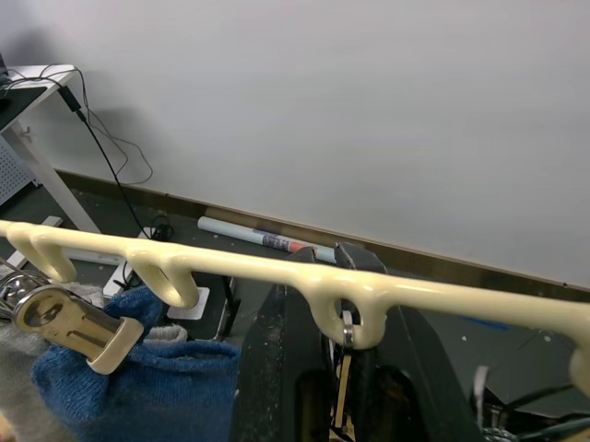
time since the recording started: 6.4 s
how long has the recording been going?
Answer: it's been going for 6.4 seconds.
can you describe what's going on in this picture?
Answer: a cream-coloured rail with loops runs across the view, with a dark gripper around one of the loops and a metal clip with some blue and grey fabric at the left. behind it there's a plain pale wall, a dark floor with a rolled tube on it, and part of a white-legged table with cables hanging down.
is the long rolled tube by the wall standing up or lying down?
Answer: it's lying down on the floor along the bottom of the wall.
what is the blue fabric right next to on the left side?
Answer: a metal clip and some grey fabric
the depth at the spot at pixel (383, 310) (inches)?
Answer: The spot at pixel (383, 310) lies at roughly 2.4 inches from the camera.
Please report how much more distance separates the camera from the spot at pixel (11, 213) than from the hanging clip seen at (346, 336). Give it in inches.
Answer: The distance from the camera to the spot at pixel (11, 213) exceeds that to the hanging clip seen at (346, 336) by 54.1 inches.
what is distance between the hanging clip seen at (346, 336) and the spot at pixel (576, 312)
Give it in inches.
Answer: The spot at pixel (576, 312) lies at a distance from the hanging clip seen at (346, 336) of about 1.6 inches.
